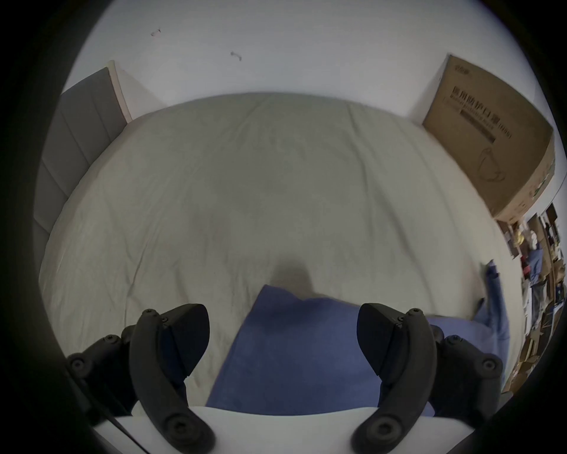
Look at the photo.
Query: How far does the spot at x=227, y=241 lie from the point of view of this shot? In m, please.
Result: Seen from the camera, the spot at x=227, y=241 lies at a depth of 0.172m.
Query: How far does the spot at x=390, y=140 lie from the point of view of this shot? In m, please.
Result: Seen from the camera, the spot at x=390, y=140 lies at a depth of 0.346m.
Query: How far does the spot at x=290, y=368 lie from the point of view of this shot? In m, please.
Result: Seen from the camera, the spot at x=290, y=368 lies at a depth of 0.108m.
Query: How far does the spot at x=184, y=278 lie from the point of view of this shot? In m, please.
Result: Seen from the camera, the spot at x=184, y=278 lies at a depth of 0.147m.
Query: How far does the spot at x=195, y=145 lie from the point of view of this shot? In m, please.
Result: Seen from the camera, the spot at x=195, y=145 lies at a depth of 0.278m.
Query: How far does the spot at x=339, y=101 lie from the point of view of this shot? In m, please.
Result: Seen from the camera, the spot at x=339, y=101 lies at a depth of 0.506m.
